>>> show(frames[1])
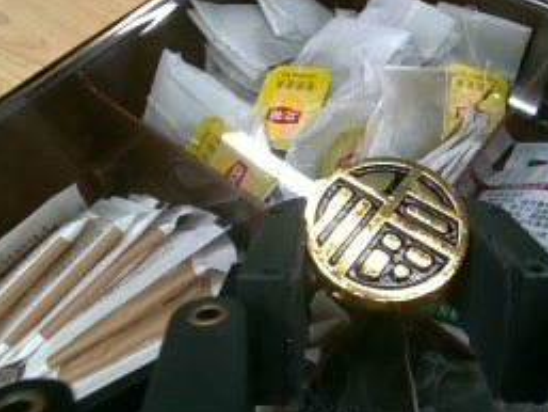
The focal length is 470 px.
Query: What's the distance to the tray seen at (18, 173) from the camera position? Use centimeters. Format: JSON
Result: {"estimate_cm": 16.5}
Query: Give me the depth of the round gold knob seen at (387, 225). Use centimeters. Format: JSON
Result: {"estimate_cm": 8.7}
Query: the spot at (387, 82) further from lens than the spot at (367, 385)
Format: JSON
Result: {"estimate": true}
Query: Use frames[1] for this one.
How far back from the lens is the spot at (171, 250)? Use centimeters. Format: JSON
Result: {"estimate_cm": 14.6}
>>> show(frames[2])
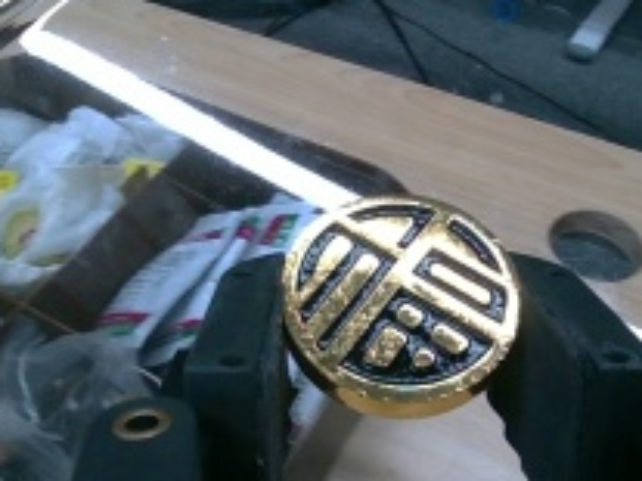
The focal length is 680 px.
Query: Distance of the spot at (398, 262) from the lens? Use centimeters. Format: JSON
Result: {"estimate_cm": 9.7}
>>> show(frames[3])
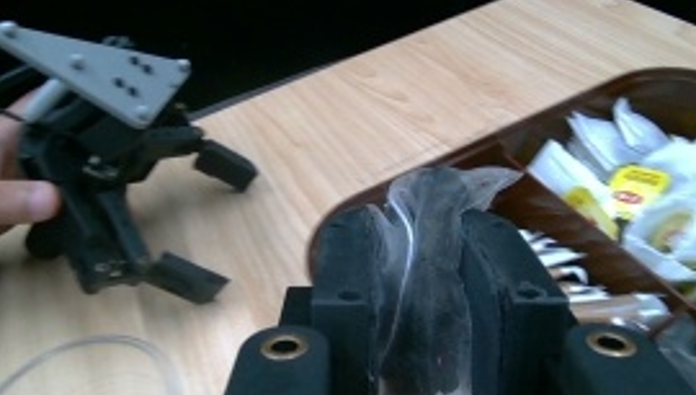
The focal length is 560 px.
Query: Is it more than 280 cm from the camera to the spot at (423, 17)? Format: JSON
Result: {"estimate": false}
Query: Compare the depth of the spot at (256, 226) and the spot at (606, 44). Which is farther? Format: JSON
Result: {"estimate": "spot at (606, 44)"}
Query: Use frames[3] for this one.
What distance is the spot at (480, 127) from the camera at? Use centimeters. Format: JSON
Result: {"estimate_cm": 40.3}
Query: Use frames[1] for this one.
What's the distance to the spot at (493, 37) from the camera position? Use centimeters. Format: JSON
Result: {"estimate_cm": 16.7}
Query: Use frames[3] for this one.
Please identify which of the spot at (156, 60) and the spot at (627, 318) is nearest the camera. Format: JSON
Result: {"estimate": "spot at (627, 318)"}
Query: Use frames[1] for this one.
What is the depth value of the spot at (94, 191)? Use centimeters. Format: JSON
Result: {"estimate_cm": 17.9}
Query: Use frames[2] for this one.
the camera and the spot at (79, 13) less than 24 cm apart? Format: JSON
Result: {"estimate": false}
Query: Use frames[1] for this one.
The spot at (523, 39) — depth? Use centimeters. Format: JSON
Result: {"estimate_cm": 16.3}
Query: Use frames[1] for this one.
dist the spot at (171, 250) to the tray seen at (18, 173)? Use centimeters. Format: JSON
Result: {"estimate_cm": 6.1}
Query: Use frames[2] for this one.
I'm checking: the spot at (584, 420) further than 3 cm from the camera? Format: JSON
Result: {"estimate": true}
